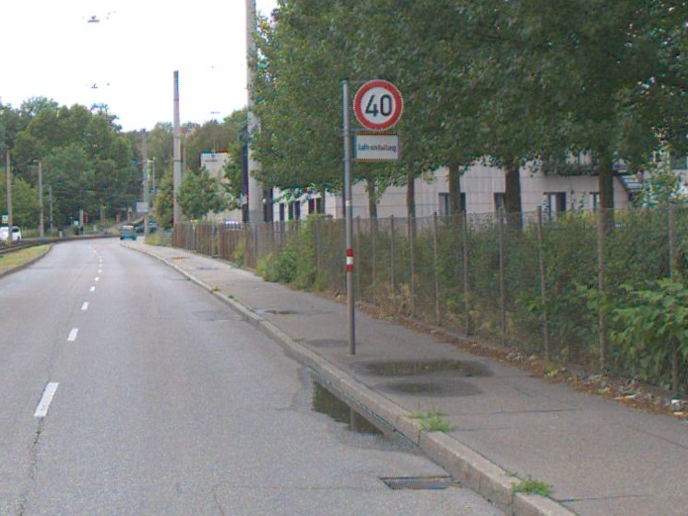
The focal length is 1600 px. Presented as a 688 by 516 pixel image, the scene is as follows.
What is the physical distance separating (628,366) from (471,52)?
4795 mm

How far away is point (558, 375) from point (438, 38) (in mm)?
3820

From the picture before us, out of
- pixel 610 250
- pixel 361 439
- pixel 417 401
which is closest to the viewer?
pixel 361 439

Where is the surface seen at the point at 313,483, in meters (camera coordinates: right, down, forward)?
(-0.21, 1.42, 10.62)

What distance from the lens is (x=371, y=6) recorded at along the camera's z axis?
17.8m

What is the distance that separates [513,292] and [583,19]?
4.75 metres

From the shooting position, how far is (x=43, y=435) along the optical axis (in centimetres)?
1287

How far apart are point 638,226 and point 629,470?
16.2ft

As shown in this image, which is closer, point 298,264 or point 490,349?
point 490,349

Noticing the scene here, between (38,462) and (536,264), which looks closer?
(38,462)

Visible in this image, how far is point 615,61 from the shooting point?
16489mm

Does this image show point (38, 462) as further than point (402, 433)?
No

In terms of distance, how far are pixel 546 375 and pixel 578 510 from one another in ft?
25.9

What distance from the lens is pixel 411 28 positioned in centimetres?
1767

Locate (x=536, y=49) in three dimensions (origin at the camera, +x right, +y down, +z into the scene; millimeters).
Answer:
(2124, -2223, 18209)

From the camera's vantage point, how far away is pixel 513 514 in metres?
9.49

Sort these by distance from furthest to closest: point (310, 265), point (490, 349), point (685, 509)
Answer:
point (310, 265)
point (490, 349)
point (685, 509)

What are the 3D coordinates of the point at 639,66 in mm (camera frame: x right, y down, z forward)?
(2886, -1795, 16135)

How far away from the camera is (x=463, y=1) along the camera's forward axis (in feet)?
51.9

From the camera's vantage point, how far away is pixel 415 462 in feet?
38.3

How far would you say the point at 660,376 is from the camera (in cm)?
1474

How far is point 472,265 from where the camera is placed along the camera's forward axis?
851 inches

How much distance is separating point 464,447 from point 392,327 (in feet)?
42.0
